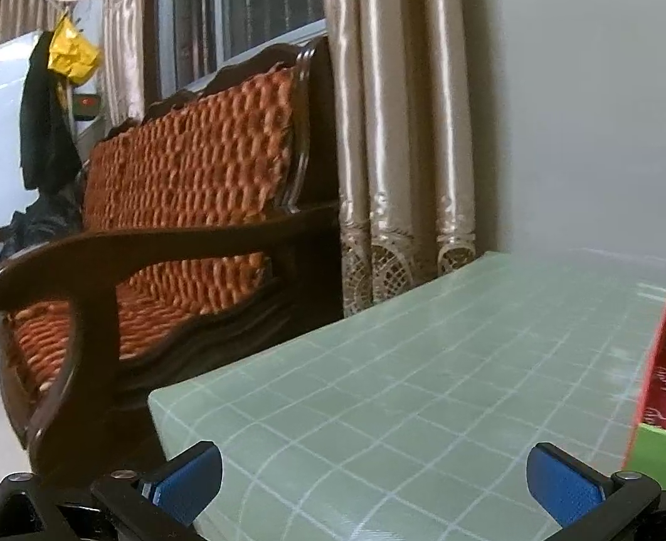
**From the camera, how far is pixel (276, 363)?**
364 millimeters

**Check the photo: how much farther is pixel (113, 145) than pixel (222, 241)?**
953 millimeters

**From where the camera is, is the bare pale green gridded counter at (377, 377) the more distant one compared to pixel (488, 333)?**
no

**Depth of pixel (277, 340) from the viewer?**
779 millimeters

